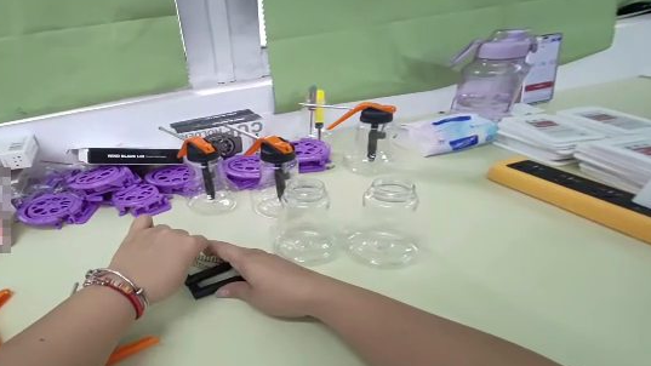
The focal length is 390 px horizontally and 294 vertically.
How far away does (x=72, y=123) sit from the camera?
0.567 m

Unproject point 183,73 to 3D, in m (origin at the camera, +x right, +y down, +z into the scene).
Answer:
(-0.233, -0.245, 0.617)

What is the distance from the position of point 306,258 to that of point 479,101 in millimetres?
534

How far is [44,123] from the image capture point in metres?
0.543

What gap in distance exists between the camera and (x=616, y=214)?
532 mm

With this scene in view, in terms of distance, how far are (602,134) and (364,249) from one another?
42.1cm

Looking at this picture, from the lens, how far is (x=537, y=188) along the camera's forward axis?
0.577m

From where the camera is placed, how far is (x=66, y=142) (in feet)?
1.861

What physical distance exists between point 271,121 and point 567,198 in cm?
43.3

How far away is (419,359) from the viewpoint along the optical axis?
0.929ft

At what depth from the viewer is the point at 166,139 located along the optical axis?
63.8cm

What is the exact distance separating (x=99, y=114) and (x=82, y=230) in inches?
10.95

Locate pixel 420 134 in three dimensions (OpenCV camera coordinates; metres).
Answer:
(0.138, -0.102, 0.710)

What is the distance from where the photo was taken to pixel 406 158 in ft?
2.284

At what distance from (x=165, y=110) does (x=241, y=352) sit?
524mm

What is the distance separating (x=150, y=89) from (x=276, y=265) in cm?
46.9

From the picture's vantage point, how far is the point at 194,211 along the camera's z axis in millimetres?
525

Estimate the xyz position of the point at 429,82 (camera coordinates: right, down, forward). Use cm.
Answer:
(18.5, -26.1, 87.4)
